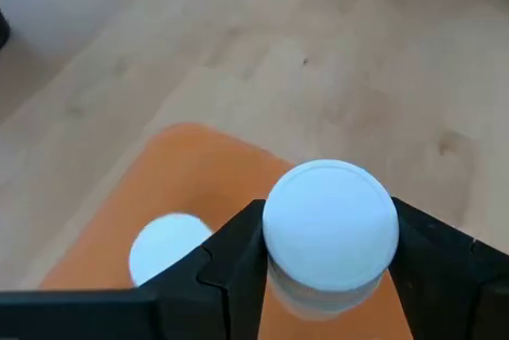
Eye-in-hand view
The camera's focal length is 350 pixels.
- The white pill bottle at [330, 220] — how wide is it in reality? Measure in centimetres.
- 3.3 centimetres
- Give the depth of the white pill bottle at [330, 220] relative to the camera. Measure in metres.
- 0.088 metres
